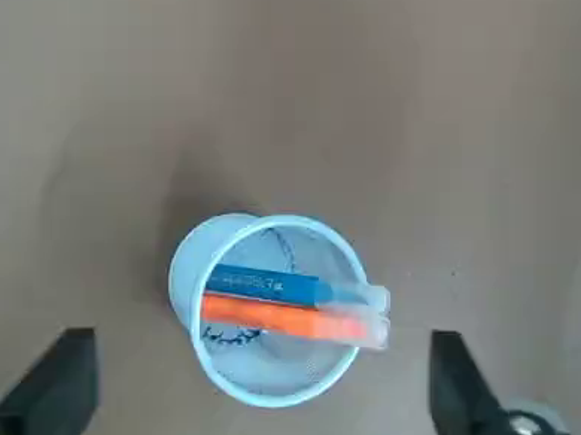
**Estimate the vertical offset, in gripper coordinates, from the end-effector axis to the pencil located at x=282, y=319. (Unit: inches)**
1.7 inches down

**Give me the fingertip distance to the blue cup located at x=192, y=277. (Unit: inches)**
5.1 inches

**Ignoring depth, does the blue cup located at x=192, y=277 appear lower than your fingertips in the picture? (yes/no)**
No

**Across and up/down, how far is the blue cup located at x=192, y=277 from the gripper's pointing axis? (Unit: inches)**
1.7 inches to the left, 1.0 inches down

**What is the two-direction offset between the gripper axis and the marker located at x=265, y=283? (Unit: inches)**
0.4 inches to the left, 1.3 inches down

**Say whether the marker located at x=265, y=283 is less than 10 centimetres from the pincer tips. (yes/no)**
No

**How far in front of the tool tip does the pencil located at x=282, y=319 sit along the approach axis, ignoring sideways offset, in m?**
0.113 metres

